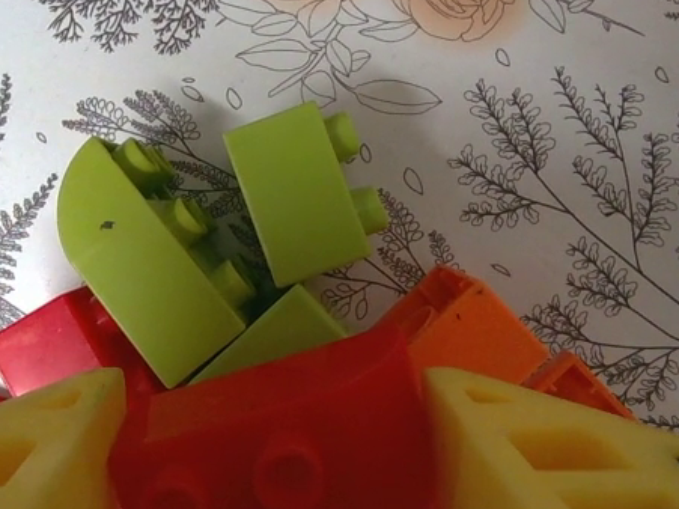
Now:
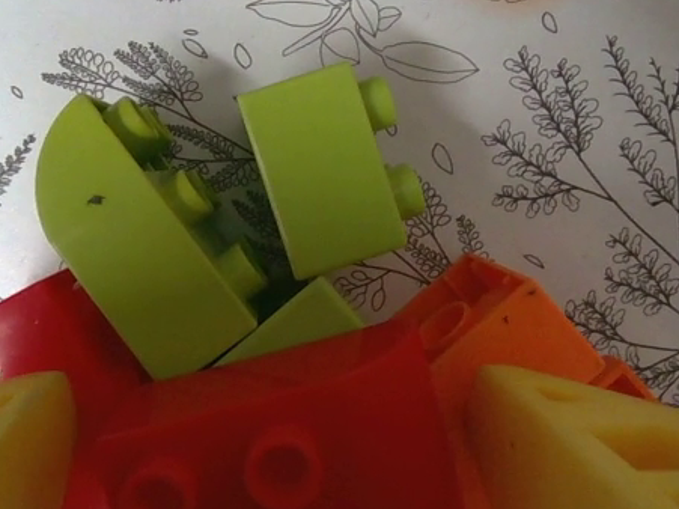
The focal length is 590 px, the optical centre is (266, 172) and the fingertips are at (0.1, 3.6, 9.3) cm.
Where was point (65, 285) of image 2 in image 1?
[83, 299]
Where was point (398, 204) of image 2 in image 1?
[362, 221]
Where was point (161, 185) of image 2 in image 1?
[163, 212]
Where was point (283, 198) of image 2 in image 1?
[263, 219]
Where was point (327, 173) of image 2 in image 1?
[300, 197]
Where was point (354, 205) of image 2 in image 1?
[324, 223]
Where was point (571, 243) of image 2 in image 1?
[534, 252]
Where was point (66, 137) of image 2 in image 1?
[81, 174]
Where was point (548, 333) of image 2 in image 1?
[497, 332]
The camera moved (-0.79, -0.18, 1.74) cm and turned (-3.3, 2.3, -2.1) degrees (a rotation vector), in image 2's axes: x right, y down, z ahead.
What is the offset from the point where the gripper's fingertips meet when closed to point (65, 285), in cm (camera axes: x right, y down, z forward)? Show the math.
Match in image 1: (83, 299)
Lens distortion: small
Without the rotation = (83, 299) rotated by (3.3, -2.3, 2.1) degrees = (55, 258)
Shift in y = 258 - 285 = -27 px
Pixels from centre = 258 - 172 = 86 px
Depth = (focal length · move down - pixels from centre · move ahead) / shift = (590 · (-0.18) - 86 · 1.74) / (-27) = (-106.2 - 149.64) / (-27) = -255.84 / (-27) = 9.5 cm
Right of the camera = (x - centre x) · depth / focal length = (65 - 266) · 9.5 / 590 = -3.2 cm
Down from the camera = (y - centre y) · depth / focal length = (285 - 172) · 9.5 / 590 = 1.8 cm
From the fingertips = (right, down, depth) - fingertips = (-3.2, 1.8, 9.5) - (0.1, 3.6, 9.3) = (-3.3, -1.8, 0.2) cm
Between the fingers? maybe
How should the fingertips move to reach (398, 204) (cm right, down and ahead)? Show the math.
Match in image 1: (362, 221)
Lens distortion: small
Without the rotation = (362, 221) rotated by (3.3, -2.3, 2.1) degrees = (336, 190)
Shift in x = 336 - 398 = -62 px
Pixels from centre = 336 - 266 = 70 px
Depth = (focal length · move right - pixels from centre · move ahead) / shift = (590 · (-0.79) - 70 · 1.74) / (-62) = (-466.1 - 121.8) / (-62) = -587.9 / (-62) = 9.5 cm
Right of the camera = (x - centre x) · depth / focal length = (398 - 266) · 9.5 / 590 = 2.1 cm
Down from the camera = (y - centre y) · depth / focal length = (204 - 172) · 9.5 / 590 = 0.5 cm
From the fingertips = (right, down, depth) - fingertips = (2.1, 0.5, 9.5) - (0.1, 3.6, 9.3) = (2.0, -3.1, 0.2) cm
Between the fingers? no
